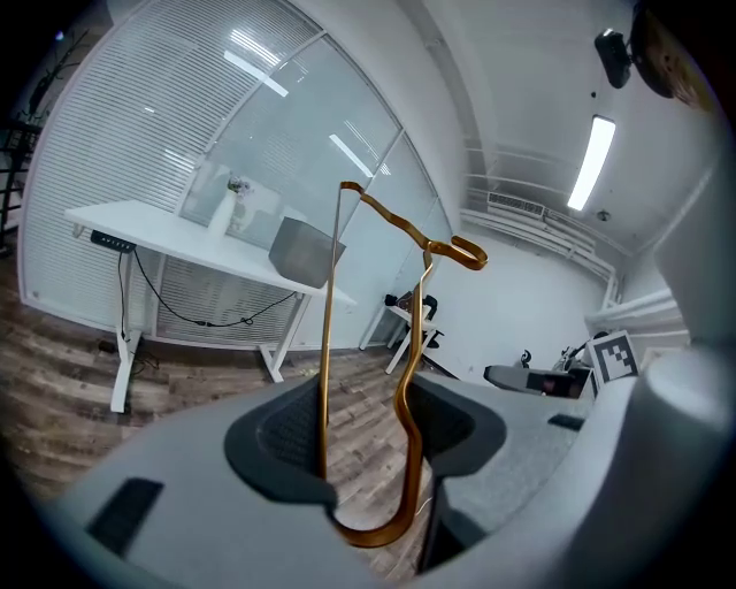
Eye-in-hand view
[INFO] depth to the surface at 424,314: 2.18 m.
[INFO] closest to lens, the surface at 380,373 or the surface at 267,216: The surface at 267,216.
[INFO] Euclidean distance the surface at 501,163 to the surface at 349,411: 3.86 m.
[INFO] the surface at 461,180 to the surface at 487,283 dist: 1.92 m.
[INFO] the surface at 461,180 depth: 2.49 m.
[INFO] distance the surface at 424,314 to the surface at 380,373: 0.93 m.
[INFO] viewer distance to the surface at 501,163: 1.98 m.
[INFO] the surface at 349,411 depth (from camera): 1.17 m.
